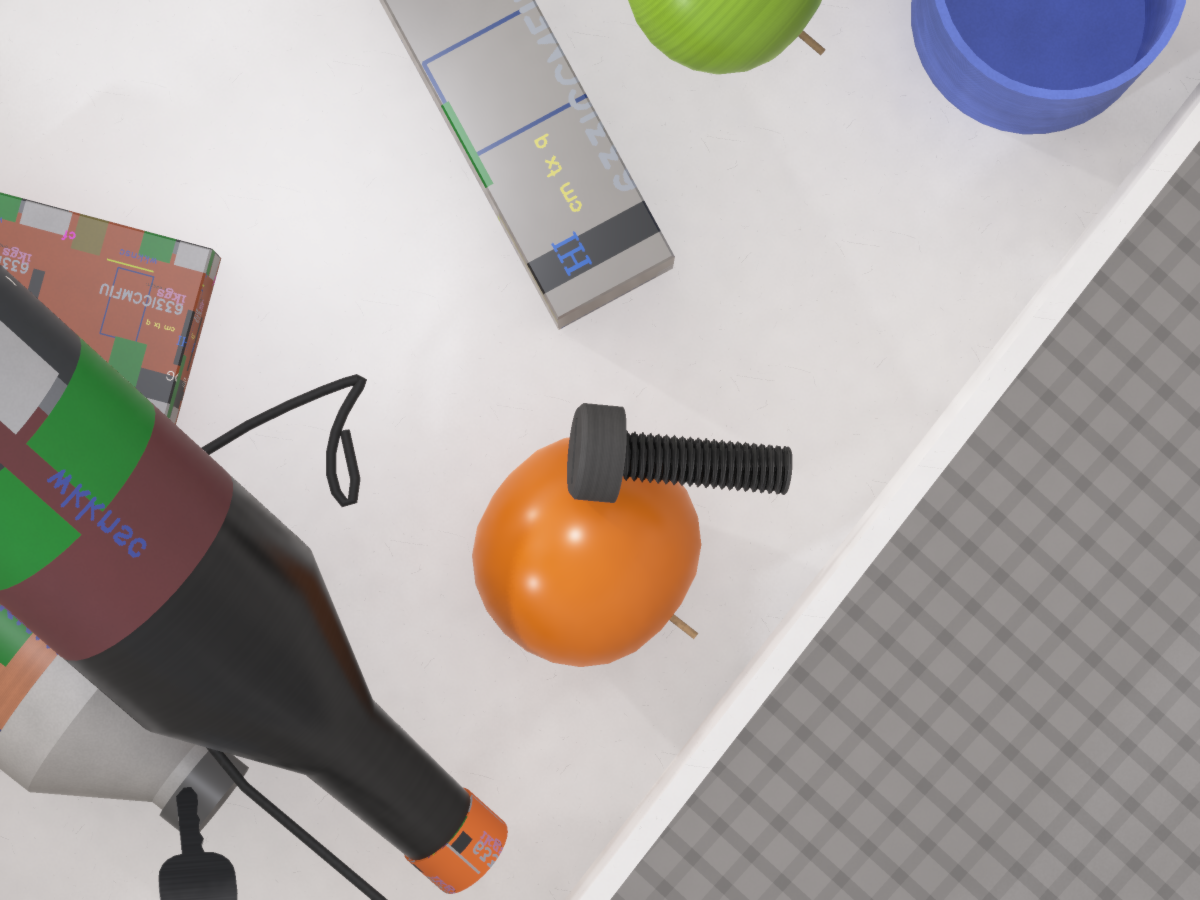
Point <11, 685> lies at roughly 1.19 metres from the camera.
The camera's distance to the bottle at <196, 597> comes out to 1.13 metres.
Along the camera's viewing axis, the bolt at <663, 459> is 1.18 metres out.
The distance separating point <157, 362> and the bolt at <663, 459> is roughly 0.18 metres.
